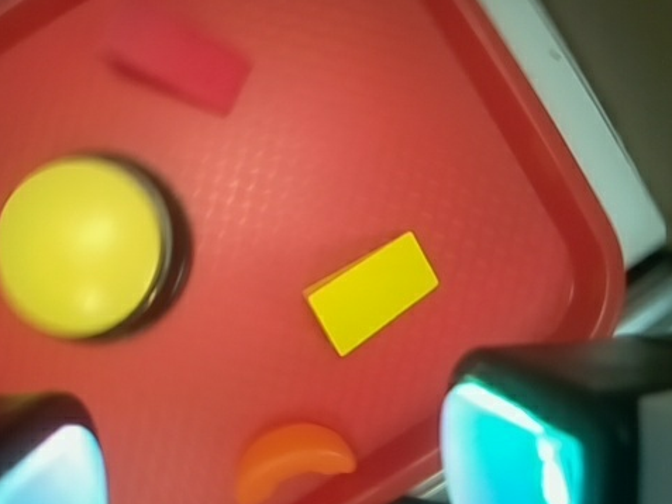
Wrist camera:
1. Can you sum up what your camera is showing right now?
I see a red tray from above with a few colourful items on it, including blocks and a round yellow-topped object, with my gripper's fingers at the bottom corners.
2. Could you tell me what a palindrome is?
A palindrome is a word or phrase that reads the same forwards and backwards, such as 'level'.
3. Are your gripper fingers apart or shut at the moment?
Apart, so it's open.
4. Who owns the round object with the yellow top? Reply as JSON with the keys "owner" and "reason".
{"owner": null, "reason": "I can't tell from the image who it belongs to."}
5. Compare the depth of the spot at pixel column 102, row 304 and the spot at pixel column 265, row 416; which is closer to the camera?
The spot at pixel column 102, row 304.
